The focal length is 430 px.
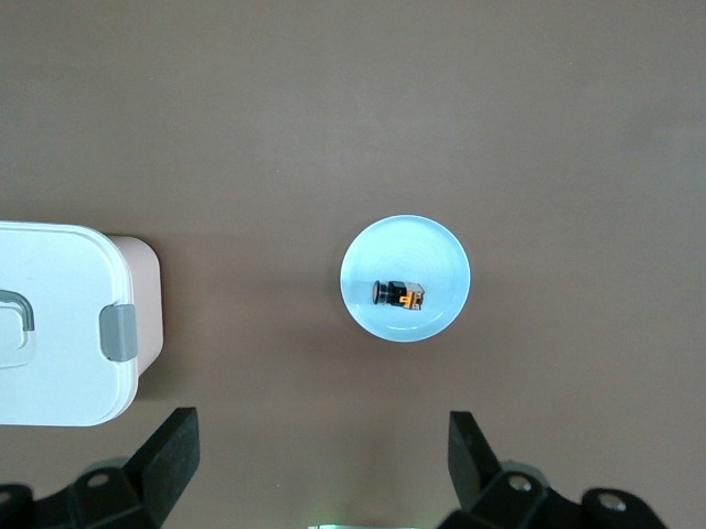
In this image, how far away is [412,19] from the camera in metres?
0.571

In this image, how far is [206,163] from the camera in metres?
0.603

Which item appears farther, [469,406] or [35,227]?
[469,406]

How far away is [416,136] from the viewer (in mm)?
596

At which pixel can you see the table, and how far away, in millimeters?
(331,111), 591 millimeters

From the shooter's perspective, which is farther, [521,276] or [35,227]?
[521,276]

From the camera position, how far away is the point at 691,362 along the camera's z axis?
0.646 meters

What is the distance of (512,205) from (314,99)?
316 millimetres

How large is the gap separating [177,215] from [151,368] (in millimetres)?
241

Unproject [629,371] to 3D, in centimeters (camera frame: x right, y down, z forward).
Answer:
(42.0, 16.2, 64.9)

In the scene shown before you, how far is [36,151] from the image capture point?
1.972ft

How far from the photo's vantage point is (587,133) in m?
0.594

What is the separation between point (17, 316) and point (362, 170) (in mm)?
453

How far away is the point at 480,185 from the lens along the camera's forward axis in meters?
0.606

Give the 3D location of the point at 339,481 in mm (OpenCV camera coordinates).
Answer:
(-26, 345, 681)

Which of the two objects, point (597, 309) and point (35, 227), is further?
point (597, 309)

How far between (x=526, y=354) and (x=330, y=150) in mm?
421

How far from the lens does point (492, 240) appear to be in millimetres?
619
